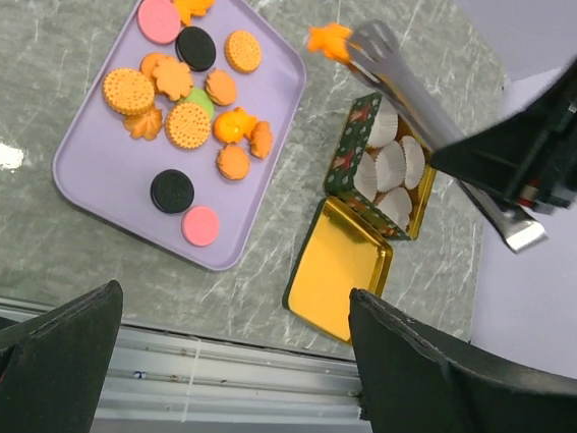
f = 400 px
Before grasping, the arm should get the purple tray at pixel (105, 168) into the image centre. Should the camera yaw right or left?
Left.
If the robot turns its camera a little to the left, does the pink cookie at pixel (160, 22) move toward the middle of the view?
Yes.
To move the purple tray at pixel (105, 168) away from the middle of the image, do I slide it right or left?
Left.
